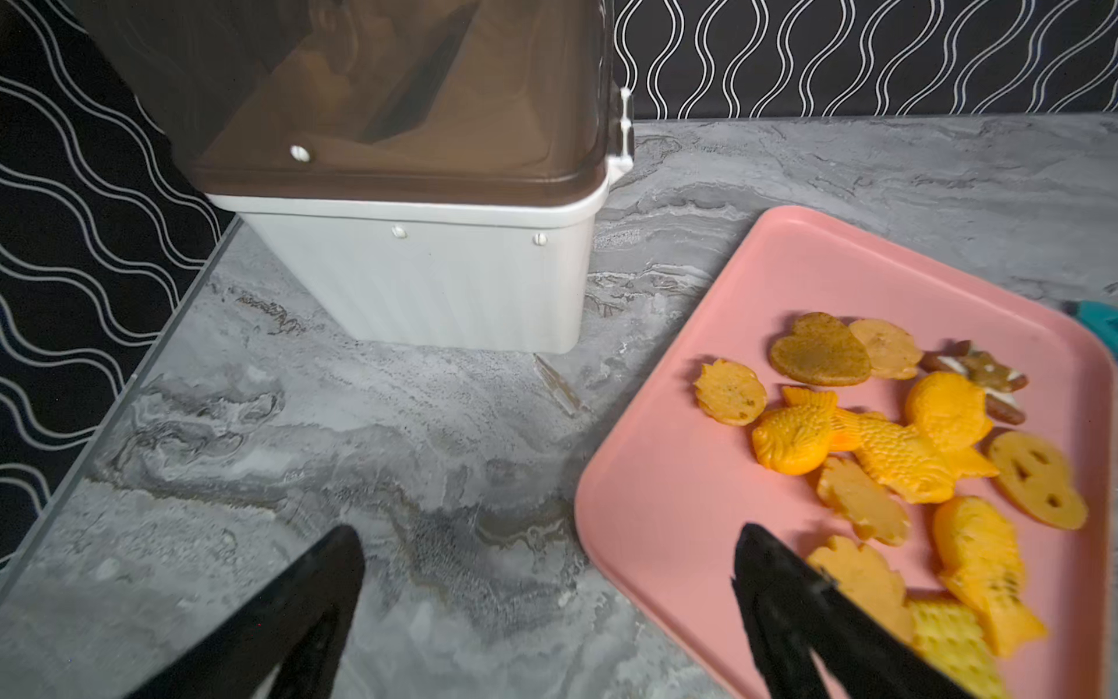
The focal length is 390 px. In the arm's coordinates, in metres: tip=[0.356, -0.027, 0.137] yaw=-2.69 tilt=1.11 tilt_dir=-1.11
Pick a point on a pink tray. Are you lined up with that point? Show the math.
Pink tray: at (673, 486)
Spot straight below the gripper: (555, 597)
Error right in the picture ≈ 0.067 m
Error up in the picture ≈ 0.049 m
Picture right, in the arm's axes = (cos(yaw), sin(yaw)) = (cos(-2.69), sin(-2.69)) = (-0.900, -0.436)
Picture up, in the arm's axes = (-sin(yaw), cos(yaw)) = (0.436, -0.900)
Move = error right * picture right + error up * picture up = 0.067 * (-0.900, -0.436) + 0.049 * (0.436, -0.900) = (-0.039, -0.073) m
New position = tip + move = (0.356, -0.027) + (-0.039, -0.073) = (0.317, -0.100) m
Distance to move = sqrt((-0.039)^2 + (-0.073)^2) = 0.083 m
Lined up (within 0.02 m)? 0.083 >= 0.02, so no
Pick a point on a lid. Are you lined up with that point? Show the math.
Lid: at (390, 100)
Spot straight below the gripper: (555, 597)
Error right in the picture ≈ -0.052 m
Error up in the picture ≈ 0.121 m
Picture right, in the arm's axes = (cos(yaw), sin(yaw)) = (cos(-2.69), sin(-2.69)) = (-0.900, -0.436)
Picture up, in the arm's axes = (-sin(yaw), cos(yaw)) = (0.436, -0.900)
Move = error right * picture right + error up * picture up = -0.052 * (-0.900, -0.436) + 0.121 * (0.436, -0.900) = (0.100, -0.086) m
New position = tip + move = (0.356, -0.027) + (0.100, -0.086) = (0.456, -0.113) m
Distance to move = sqrt(0.100^2 + (-0.086)^2) = 0.132 m
Lined up (within 0.02 m)? 0.132 >= 0.02, so no
